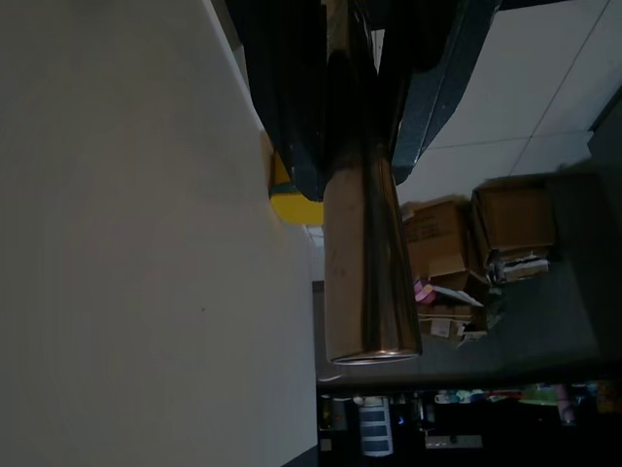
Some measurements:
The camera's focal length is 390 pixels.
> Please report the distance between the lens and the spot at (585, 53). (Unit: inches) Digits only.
34.9
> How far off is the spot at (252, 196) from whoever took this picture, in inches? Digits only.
34.2
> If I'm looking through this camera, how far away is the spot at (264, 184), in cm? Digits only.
97.8
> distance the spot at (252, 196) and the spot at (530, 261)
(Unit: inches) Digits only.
38.8
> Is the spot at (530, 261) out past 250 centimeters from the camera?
no
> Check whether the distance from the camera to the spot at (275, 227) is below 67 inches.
yes
